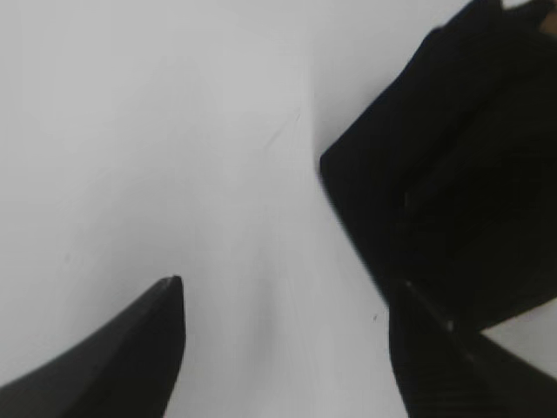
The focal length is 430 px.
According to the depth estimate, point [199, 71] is 339 mm from the camera.
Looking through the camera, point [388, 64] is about 369 mm away.
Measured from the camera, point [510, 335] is 294 mm away.
